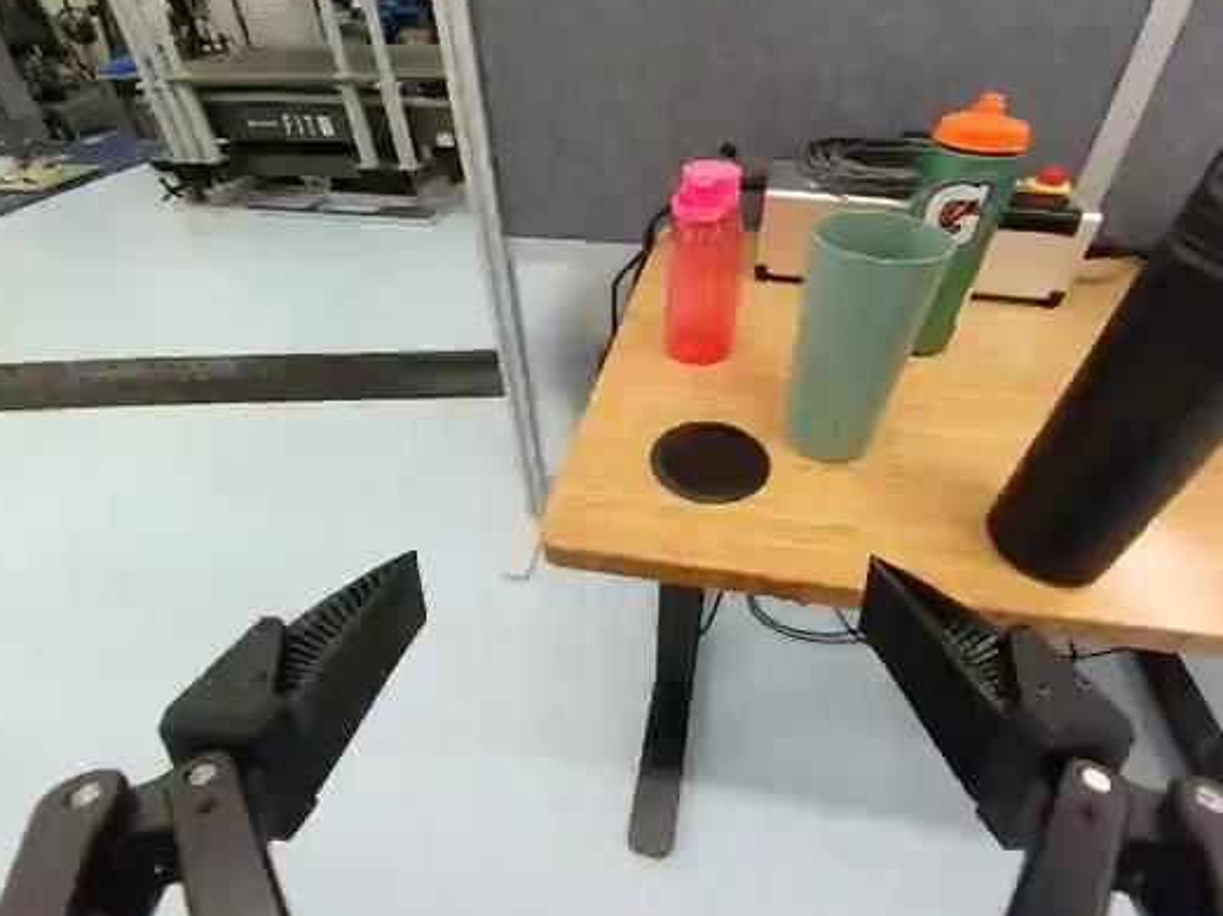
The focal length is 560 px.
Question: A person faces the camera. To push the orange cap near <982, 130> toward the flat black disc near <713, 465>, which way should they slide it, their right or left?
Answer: right

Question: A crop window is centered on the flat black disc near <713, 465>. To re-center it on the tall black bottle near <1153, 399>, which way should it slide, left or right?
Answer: right

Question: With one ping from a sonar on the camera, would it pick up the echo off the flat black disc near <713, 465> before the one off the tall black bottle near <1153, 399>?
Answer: no

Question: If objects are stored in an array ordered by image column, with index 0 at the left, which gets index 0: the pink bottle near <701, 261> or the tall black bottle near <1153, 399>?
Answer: the pink bottle

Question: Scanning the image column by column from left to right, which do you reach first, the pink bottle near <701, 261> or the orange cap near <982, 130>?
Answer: the pink bottle

